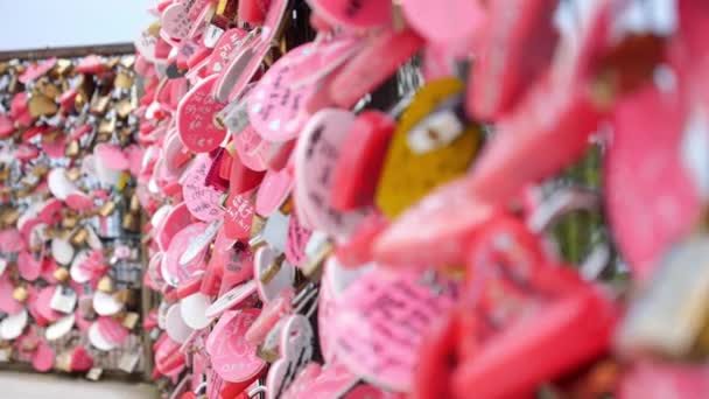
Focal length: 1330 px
Could you tell me how long the heart-shaped tag seen at (321, 181) is in the real world?
[a] 0.08m
[b] 0.03m
Answer: [a]
